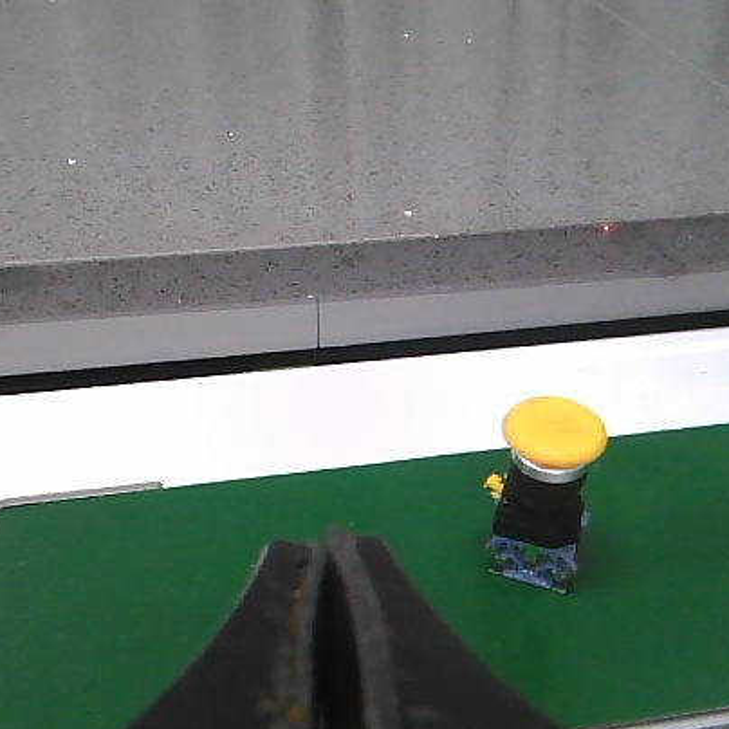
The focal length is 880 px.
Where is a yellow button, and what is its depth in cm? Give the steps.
Position in the image: (553, 432)
Opposite edges: (504, 433), (605, 433)
Size in pixels = 605 - 504 = 101 px
Actual size ≈ 3.8 cm
Depth = focal length · actual size / size in pixels = 880 · 3.8 / 101 = 33.1 cm
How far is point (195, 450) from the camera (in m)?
0.540
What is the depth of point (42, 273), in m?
0.538
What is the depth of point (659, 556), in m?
0.377
